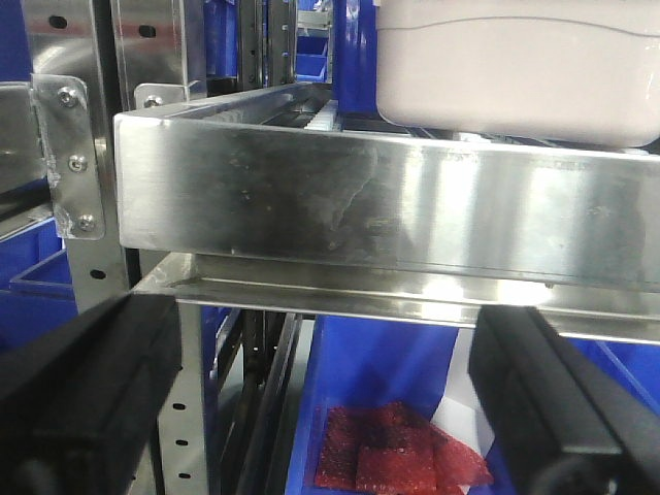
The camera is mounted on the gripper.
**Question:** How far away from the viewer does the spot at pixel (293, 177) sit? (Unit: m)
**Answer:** Looks like 0.247 m.

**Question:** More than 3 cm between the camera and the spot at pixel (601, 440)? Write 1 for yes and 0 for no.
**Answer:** 1

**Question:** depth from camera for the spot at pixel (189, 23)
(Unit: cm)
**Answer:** 34.9 cm or so.

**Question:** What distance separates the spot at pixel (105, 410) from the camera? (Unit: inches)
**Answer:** About 3.0 in from the camera.

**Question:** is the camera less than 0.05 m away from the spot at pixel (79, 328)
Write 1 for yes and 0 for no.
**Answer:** 0

